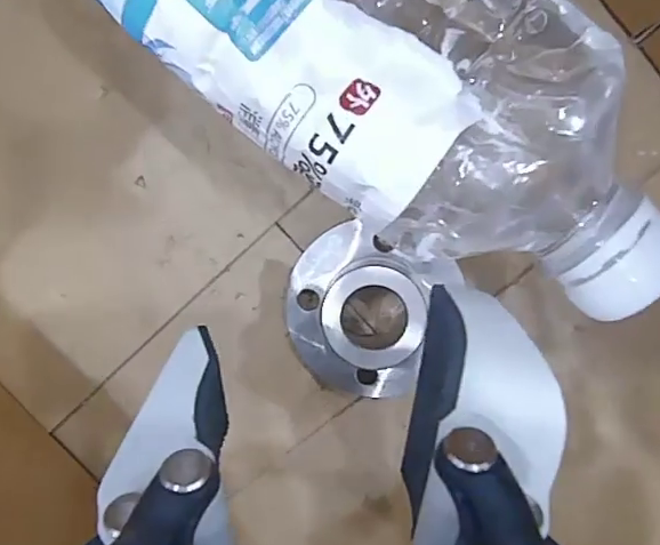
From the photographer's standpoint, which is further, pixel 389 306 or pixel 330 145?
pixel 389 306

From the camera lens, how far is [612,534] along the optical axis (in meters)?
0.18

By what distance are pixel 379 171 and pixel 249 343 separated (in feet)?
0.29

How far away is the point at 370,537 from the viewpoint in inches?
7.49

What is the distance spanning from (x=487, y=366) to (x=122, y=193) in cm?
13.6

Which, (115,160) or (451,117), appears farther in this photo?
(115,160)

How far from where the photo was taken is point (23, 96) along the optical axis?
7.02 inches

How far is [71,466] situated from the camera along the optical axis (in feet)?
0.62

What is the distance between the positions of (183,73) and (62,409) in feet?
0.42

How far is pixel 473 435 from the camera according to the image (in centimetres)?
7.9

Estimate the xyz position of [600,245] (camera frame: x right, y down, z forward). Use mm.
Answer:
(64, -5, 128)

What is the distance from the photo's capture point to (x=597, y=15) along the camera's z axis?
0.497 feet

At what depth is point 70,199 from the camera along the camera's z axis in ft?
0.60

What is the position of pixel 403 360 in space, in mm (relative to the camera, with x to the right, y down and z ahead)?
(23, 30, 169)

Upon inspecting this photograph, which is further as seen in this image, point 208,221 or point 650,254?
point 208,221

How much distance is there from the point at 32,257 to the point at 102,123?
0.05 meters

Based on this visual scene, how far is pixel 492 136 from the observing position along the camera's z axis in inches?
4.81

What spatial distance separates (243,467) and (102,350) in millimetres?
63

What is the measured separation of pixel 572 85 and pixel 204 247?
0.381ft

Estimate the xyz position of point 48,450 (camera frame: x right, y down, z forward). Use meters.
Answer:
(-0.096, 0.063, 0.187)

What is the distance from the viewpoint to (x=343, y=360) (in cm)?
17.0
